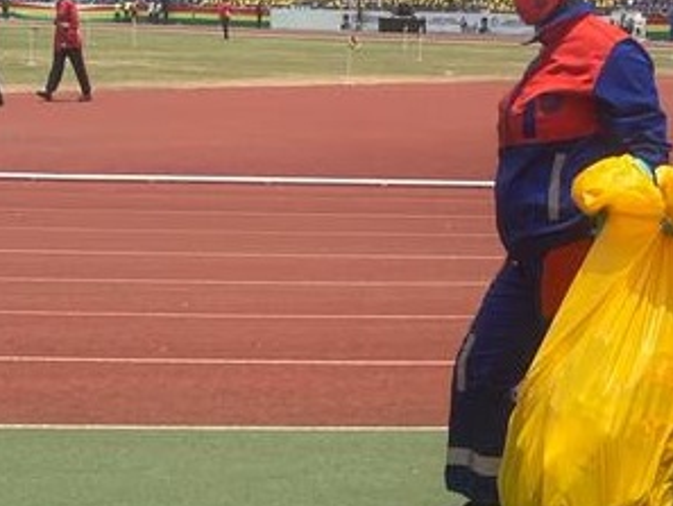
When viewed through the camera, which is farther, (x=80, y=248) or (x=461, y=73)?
(x=461, y=73)

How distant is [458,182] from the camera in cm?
1200

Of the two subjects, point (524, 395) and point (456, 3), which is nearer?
point (524, 395)

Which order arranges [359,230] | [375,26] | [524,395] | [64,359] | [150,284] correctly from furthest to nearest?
[375,26] > [359,230] > [150,284] > [64,359] > [524,395]

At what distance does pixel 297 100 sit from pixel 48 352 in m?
15.3

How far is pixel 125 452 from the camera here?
4.96 metres

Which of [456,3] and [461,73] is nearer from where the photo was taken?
[461,73]

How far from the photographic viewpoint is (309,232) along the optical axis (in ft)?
31.5

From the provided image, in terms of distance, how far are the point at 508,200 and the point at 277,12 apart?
57.5 metres

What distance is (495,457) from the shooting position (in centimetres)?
393

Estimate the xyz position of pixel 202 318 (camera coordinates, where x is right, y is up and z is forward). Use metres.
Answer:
(-0.69, -0.33, 7.08)

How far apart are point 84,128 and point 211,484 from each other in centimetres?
1226

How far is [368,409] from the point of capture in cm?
556

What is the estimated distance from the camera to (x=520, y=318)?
152 inches

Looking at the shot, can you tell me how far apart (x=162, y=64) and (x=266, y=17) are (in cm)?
3124

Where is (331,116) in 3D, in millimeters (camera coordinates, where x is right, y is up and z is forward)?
(-63, 1917, 18728)

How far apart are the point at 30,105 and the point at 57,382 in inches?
541

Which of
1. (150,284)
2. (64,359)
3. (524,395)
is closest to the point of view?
(524,395)

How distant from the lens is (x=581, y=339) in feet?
10.6

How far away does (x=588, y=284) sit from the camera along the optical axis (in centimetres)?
326

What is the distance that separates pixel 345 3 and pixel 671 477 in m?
63.1

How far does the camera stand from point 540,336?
3880 millimetres

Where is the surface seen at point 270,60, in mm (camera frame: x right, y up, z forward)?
(-1659, 4859, 33466)
